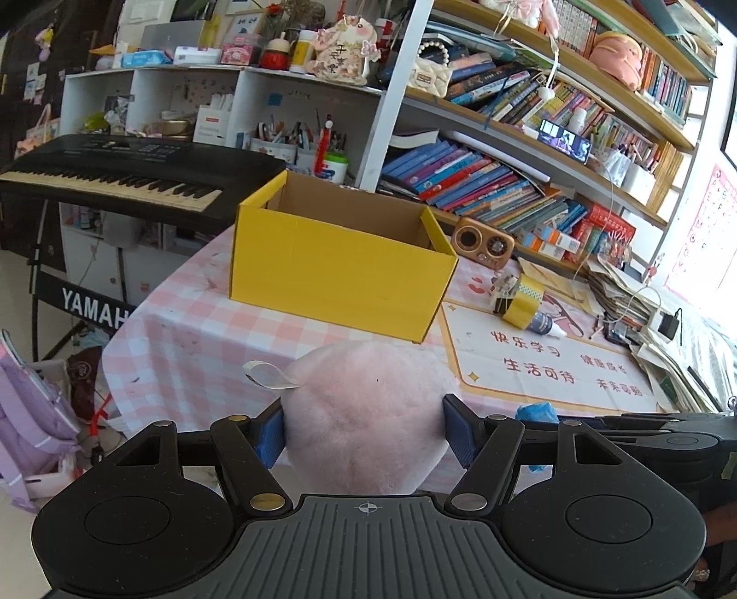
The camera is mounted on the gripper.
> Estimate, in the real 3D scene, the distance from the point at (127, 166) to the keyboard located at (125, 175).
They're about 32 mm apart.
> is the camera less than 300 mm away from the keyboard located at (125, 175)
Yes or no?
No
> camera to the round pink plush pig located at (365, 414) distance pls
Somewhere near 116 mm.
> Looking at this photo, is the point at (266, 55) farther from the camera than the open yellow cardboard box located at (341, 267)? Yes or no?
Yes
